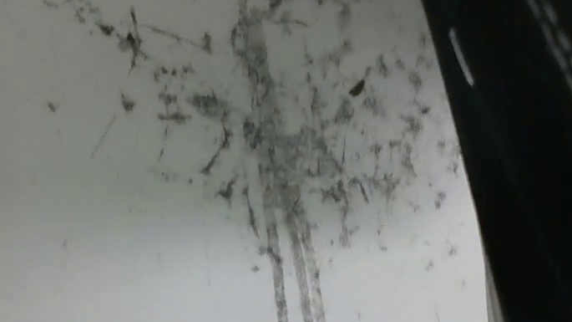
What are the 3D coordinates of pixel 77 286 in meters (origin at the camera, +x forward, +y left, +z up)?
(0.280, 0.078, -0.047)

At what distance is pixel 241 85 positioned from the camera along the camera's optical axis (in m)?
0.30

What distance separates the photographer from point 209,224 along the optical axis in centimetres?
28.8

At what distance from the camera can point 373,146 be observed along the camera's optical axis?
11.81 inches

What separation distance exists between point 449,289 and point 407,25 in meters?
0.11

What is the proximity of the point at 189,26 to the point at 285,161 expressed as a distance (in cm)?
6.5

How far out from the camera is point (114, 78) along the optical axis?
0.29m

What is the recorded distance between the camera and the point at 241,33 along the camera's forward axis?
0.30 metres

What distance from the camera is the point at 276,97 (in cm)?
29.8

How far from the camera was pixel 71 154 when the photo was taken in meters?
0.29

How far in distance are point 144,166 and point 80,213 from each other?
0.03 metres

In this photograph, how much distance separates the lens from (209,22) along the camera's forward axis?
11.76 inches

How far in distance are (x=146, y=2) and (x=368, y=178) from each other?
0.11 metres

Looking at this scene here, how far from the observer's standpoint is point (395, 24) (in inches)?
12.11

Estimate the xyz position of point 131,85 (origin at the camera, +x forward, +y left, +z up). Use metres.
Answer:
(0.292, 0.059, 0.029)

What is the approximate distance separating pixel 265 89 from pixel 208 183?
0.04 m

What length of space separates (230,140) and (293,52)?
4.3 cm

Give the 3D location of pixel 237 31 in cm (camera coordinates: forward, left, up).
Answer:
(30.0, 1.9, 5.0)
